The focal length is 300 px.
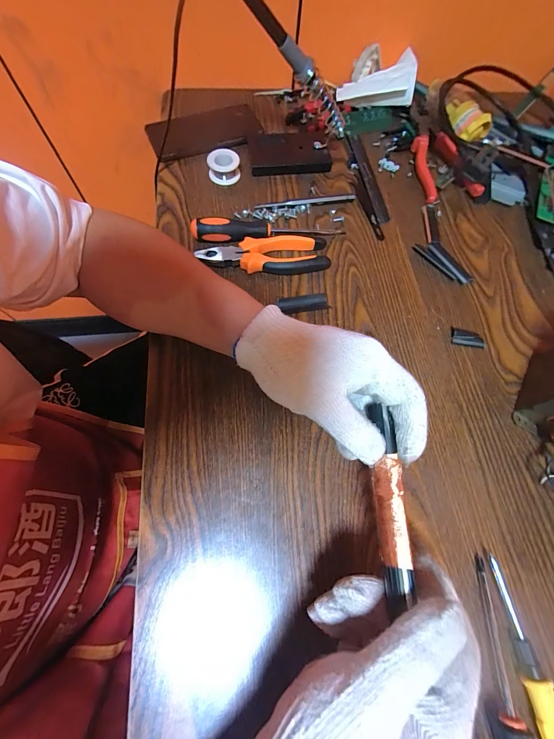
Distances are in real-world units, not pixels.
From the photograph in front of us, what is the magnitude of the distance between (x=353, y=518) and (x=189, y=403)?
191mm

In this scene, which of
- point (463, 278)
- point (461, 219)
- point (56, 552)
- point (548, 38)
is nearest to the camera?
point (56, 552)

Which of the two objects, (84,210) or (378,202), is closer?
(84,210)

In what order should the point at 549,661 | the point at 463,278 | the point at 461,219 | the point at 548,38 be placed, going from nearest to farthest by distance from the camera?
the point at 549,661 < the point at 463,278 < the point at 461,219 < the point at 548,38

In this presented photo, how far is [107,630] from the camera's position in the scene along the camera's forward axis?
35.4cm

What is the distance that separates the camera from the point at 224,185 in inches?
16.55

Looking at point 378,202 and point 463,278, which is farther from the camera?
point 378,202

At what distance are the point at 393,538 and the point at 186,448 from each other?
190 mm

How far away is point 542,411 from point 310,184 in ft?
1.293

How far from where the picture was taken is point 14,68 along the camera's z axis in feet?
1.538

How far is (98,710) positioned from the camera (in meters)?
0.339

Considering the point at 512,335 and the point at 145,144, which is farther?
the point at 145,144

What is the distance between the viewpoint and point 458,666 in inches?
6.41

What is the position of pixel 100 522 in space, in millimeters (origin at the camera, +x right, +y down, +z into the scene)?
(-229, 198, 389)

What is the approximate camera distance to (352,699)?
15.0 centimetres

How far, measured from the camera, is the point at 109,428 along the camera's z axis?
1.560 feet

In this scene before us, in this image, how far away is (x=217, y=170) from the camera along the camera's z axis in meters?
0.408

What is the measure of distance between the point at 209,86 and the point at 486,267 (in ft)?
1.719

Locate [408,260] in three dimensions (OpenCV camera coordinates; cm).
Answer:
(16.9, -14.0, 38.7)

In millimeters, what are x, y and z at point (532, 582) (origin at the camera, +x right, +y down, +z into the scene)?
(223, 186, 262)

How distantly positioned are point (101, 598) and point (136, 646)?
195 mm

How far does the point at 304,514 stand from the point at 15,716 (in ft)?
1.237

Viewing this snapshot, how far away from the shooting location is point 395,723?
147mm
